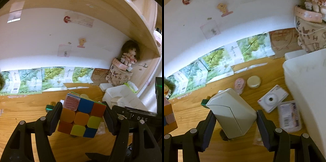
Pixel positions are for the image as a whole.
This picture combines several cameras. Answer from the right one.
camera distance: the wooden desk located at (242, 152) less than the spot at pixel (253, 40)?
yes

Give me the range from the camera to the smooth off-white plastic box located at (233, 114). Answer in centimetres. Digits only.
9.9

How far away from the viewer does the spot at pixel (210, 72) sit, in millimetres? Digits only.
491

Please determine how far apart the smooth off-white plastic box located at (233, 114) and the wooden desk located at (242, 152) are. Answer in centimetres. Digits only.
20.8

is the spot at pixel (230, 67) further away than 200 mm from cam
yes

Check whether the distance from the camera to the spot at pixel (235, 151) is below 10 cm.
no

